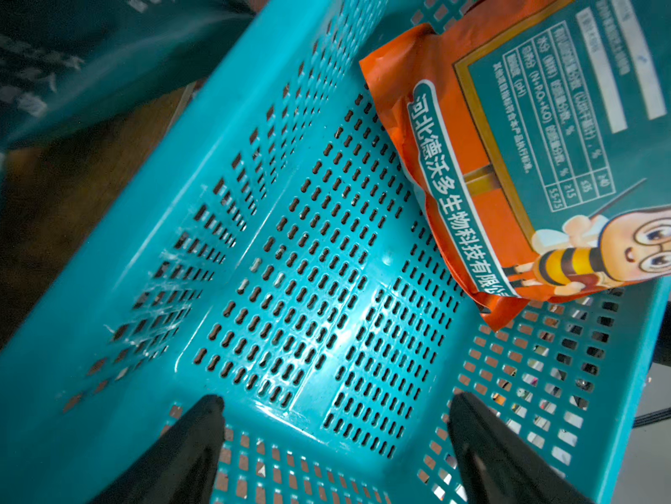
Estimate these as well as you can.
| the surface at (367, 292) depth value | 20.9 cm |
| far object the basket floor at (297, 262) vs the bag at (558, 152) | The basket floor |
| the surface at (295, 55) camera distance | 9.4 cm |
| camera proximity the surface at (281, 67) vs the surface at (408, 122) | The surface at (281, 67) |
